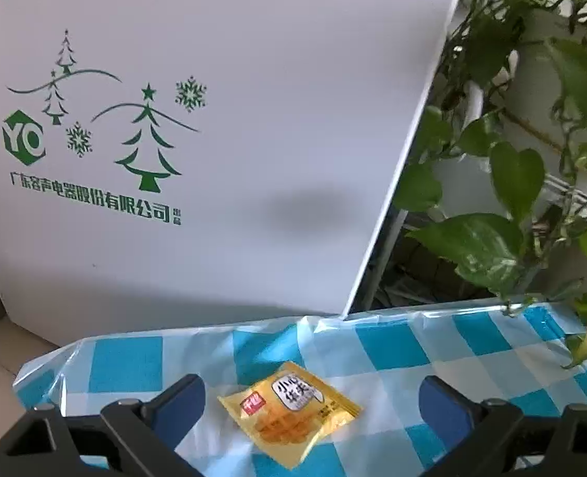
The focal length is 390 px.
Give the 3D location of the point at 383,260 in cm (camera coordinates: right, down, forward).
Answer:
(13.8, 3.2, 58.2)

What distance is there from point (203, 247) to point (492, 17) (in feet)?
1.164

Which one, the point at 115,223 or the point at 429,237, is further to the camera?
the point at 115,223

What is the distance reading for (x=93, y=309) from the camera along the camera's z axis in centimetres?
41.7

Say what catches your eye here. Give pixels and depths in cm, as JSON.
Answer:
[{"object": "yellow snack packet", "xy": [290, 413], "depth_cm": 22.6}, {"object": "blue-checked tablecloth", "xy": [384, 349], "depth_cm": 30.9}, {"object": "white freezer", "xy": [172, 121], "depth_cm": 26.3}]

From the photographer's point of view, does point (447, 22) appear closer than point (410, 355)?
Yes

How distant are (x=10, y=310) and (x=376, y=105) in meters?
0.618

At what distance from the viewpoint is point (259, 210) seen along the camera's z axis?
0.289 m

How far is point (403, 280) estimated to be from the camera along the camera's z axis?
75.9 centimetres

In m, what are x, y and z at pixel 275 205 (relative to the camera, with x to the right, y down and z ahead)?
(-0.013, -0.024, 0.283)

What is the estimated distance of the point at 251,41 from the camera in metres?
0.220

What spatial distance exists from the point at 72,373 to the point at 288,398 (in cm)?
15.9

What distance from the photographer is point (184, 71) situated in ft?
0.788

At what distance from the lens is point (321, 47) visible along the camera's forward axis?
21.4cm

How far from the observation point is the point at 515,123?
0.323 metres

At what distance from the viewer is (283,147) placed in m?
0.257

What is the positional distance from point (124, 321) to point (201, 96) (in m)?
0.281

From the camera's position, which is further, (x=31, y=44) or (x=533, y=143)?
(x=533, y=143)
